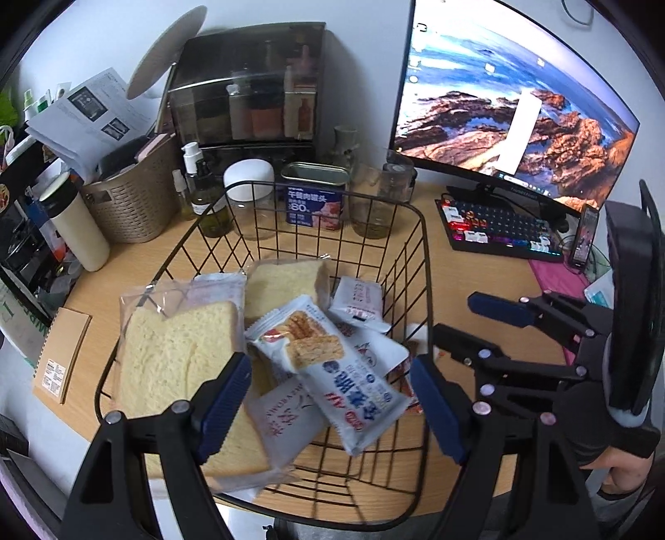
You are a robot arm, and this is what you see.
camera depth of the woven bin at 133,207: 29.6 centimeters
range the dark organiser box at 249,82 to the woven bin at 133,207: 25.6 centimeters
closer to camera (the dark organiser box at 249,82 vs pixel 478,309): pixel 478,309
estimated depth of pixel 530,366: 9.8 centimeters
depth difference (pixel 210,177 farther than pixel 413,408): 7.7 centimeters
farthest of pixel 498,311 and pixel 155,184: pixel 155,184
